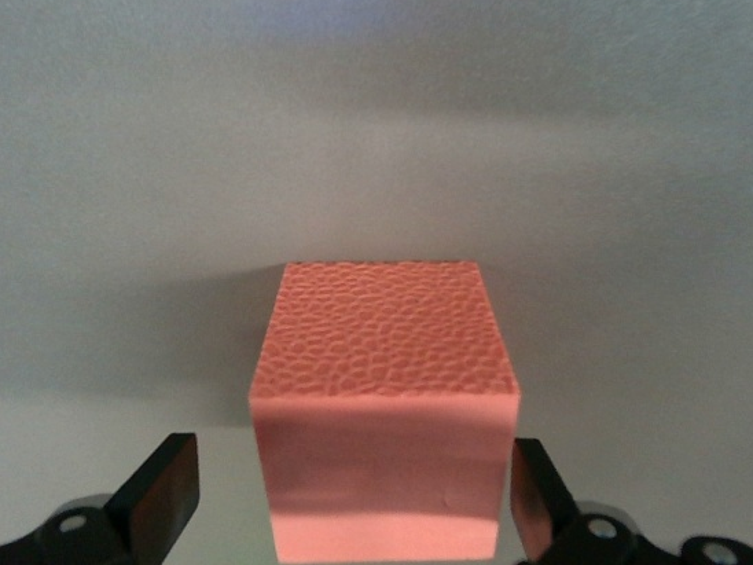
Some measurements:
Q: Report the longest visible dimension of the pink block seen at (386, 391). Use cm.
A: 8.3 centimetres
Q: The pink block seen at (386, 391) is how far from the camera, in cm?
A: 11.9 centimetres
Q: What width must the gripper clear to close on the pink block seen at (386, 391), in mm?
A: 59 millimetres
